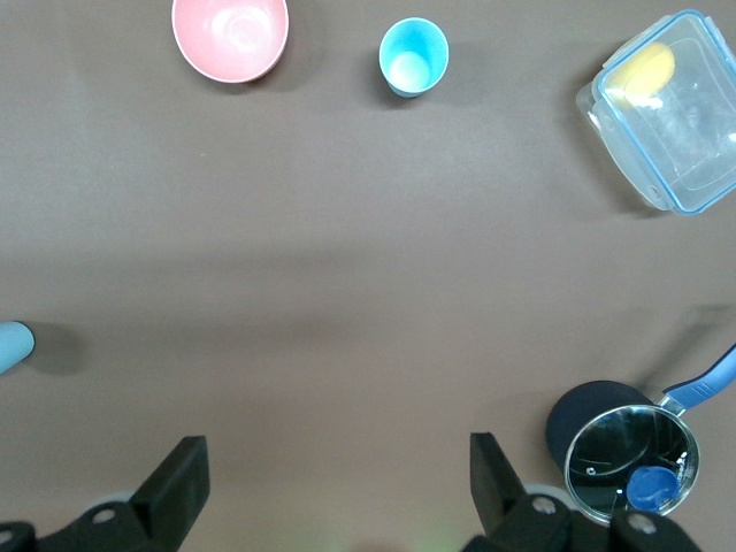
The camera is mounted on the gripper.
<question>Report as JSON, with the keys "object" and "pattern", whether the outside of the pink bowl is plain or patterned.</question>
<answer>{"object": "pink bowl", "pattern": "plain"}</answer>
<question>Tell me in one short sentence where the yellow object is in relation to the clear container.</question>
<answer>The yellow object is inside the clear container.</answer>
<question>what depth is pixel [290, 112] at
Tell me briefly.</question>
<answer>580 mm from the camera.</answer>
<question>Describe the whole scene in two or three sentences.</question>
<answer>A plain grey-brown surface is seen from above with a pink bowl, a light blue cup and a clear lidded container holding something yellow near the top. A dark pan with a glass lid and a blue handle sits at the lower right, and a light blue rounded object pokes in at the left edge. Two black gripper fingers reach in from the bottom.</answer>
<question>What distance is the black saucepan at [620, 446] from the camera at? Tell me briefly.</question>
<answer>It's 602 mm away.</answer>
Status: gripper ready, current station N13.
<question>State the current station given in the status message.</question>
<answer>The current station is N13.</answer>
<question>Looking at this photo, what's the depth of the pink bowl at [231, 38]? Tell me briefly.</question>
<answer>Depth: 559 mm.</answer>
<question>Which is at less depth: pixel [611, 282] or pixel [189, 503]? Tell me briefly.</question>
<answer>Closer: pixel [189, 503]</answer>
